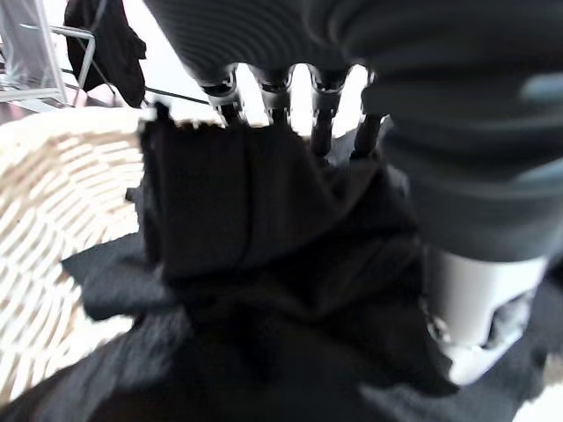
### How long would a straight line from the spot at (374,382) to the spot at (351,376) be, in inches?
roughly 0.4 inches

### Say the depth of the spot at (216,313). [inches]
Its depth is about 4.4 inches.

### Where along the depth axis is the spot at (119,376), counting from the camera, in inches?
Around 3.9 inches.

### Estimate the camera's range to the spot at (374,382). [inches]
The spot at (374,382) sits about 4.3 inches away.

### If I'm looking through this camera, how far away is the spot at (420,331), in inches?
The camera is 4.4 inches from the spot at (420,331).

### The spot at (413,406) is less than 2.5 inches from camera, true? Write 1 for yes and 0 for no.
0

### depth of the spot at (351,376)
[inches]
4.3 inches from the camera.

